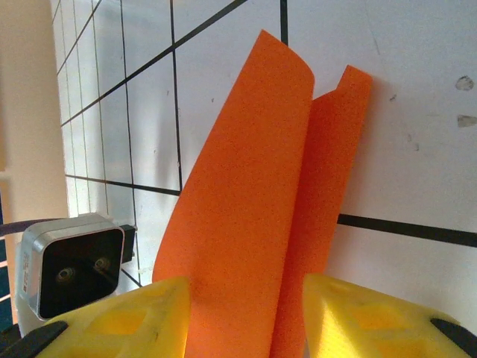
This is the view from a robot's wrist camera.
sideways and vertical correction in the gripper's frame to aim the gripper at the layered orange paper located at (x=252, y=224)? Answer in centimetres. 0.2 cm to the right, 2.1 cm up
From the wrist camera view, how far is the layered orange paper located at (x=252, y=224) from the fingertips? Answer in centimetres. 2.2 cm
